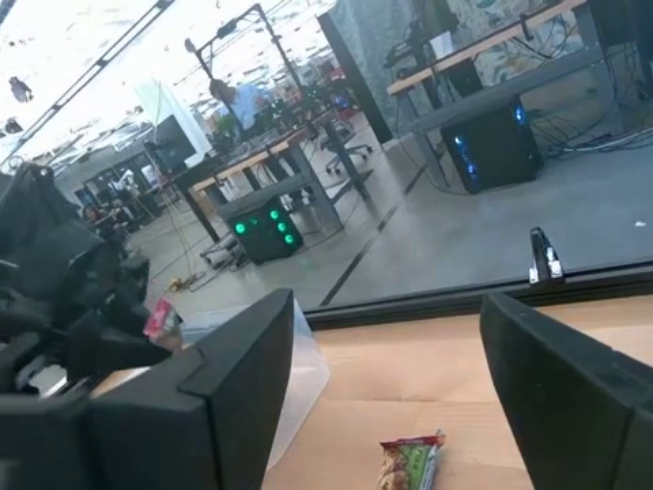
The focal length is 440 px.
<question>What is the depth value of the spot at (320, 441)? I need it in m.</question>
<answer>0.35 m.</answer>
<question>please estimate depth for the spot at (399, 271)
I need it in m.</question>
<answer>2.50 m.</answer>
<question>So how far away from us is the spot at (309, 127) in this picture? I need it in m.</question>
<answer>3.48 m.</answer>
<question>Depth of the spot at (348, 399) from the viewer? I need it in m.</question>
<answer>0.38 m.</answer>
